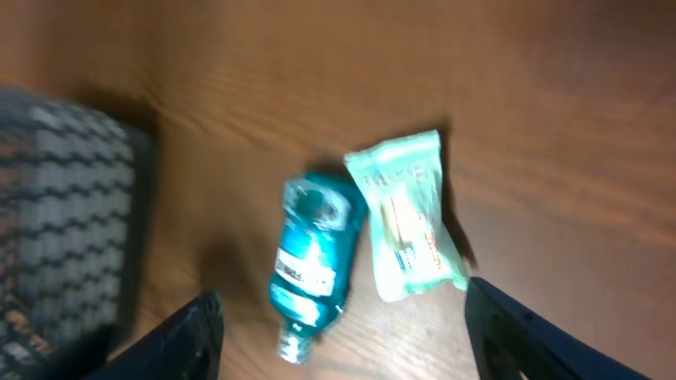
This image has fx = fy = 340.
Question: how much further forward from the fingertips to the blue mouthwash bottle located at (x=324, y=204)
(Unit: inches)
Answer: 7.6

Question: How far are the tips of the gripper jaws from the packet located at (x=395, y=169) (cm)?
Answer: 19.9

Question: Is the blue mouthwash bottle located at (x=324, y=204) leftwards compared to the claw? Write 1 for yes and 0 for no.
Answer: 1

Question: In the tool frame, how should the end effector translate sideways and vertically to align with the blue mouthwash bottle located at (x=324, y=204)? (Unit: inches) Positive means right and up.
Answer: (-0.4, -2.6)

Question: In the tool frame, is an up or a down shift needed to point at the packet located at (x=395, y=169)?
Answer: down

